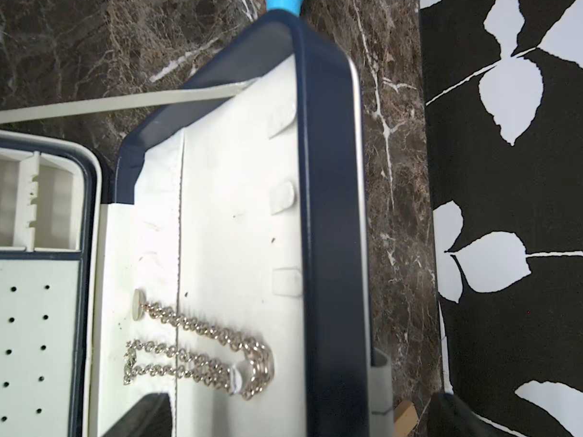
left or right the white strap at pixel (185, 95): left
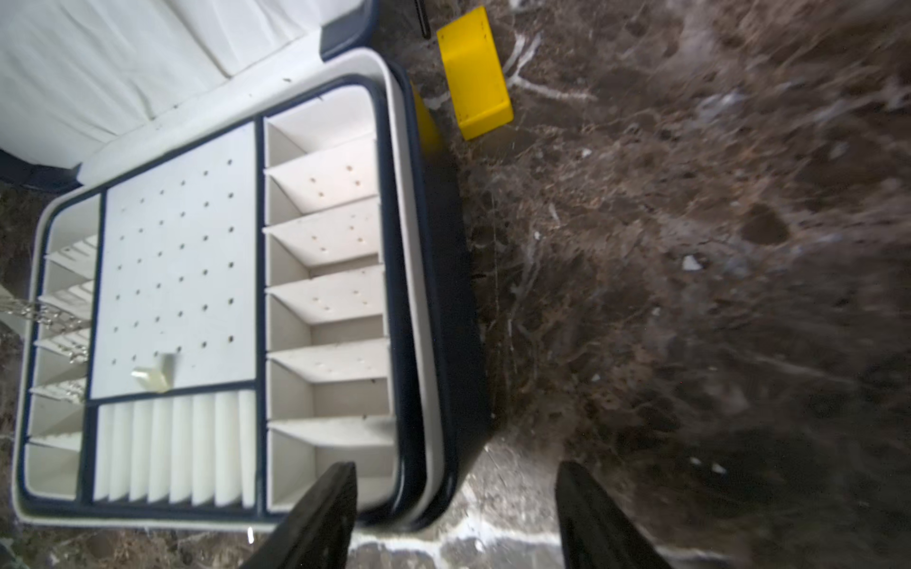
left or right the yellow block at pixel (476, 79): right
